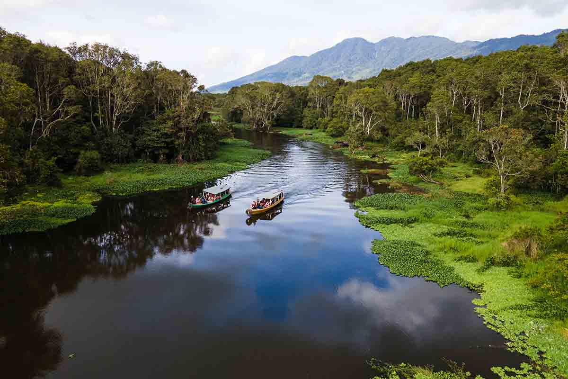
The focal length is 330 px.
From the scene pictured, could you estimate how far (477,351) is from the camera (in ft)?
59.2

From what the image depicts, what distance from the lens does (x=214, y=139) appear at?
74250 mm

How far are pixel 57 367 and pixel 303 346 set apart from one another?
1278cm

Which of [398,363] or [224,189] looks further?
[224,189]

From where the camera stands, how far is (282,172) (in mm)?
63219

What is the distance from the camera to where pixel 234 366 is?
1717cm

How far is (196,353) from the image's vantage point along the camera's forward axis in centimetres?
1808

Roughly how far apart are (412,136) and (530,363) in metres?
64.6

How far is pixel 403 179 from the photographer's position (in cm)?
5569

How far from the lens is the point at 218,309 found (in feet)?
72.5

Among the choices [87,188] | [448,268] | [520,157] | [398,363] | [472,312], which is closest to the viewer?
[398,363]

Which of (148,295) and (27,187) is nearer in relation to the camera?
(148,295)

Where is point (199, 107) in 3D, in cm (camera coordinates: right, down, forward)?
(-1764, -1705, 6919)

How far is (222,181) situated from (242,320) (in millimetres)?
38192

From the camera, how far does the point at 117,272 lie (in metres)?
27.1

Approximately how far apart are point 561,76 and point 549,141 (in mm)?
12414

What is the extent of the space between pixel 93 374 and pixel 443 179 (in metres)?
51.9

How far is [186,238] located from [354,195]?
83.5ft

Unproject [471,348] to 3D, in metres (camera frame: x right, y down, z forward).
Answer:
(10.30, 8.74, 18.34)

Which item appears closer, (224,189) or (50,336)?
(50,336)

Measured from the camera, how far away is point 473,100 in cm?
6712

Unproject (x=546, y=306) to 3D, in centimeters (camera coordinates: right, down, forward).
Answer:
(1612, 718, 2044)

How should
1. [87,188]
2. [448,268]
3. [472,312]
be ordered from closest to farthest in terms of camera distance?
[472,312] → [448,268] → [87,188]
